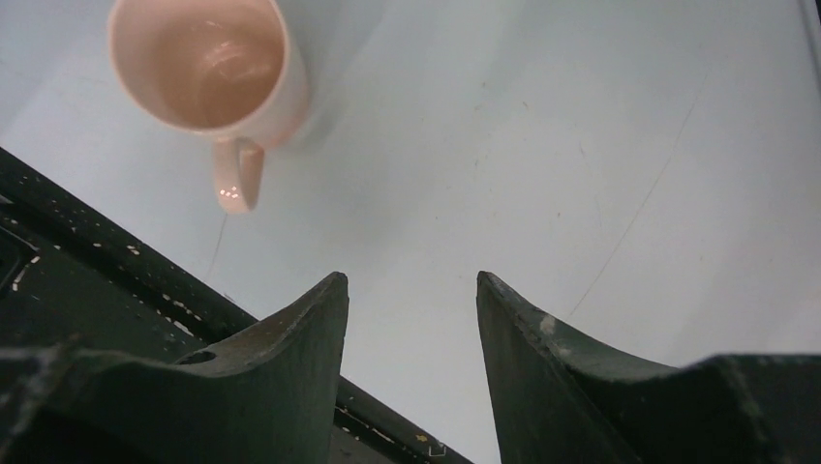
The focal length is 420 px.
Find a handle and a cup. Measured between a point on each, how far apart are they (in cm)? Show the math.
Handle: at (237, 154), depth ≈ 21.8 cm
Cup: at (206, 60), depth ≈ 27.6 cm
Difference across the image ≈ 8.7 cm
Depth difference = 27.6 - 21.8 = 5.8 cm
Total distance = sqrt(difference across the image^2 + depth difference^2) = sqrt(8.7^2 + 5.8^2) = 10.5 cm
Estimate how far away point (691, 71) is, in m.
0.322
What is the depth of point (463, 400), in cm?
31.5
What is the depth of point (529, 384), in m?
0.082
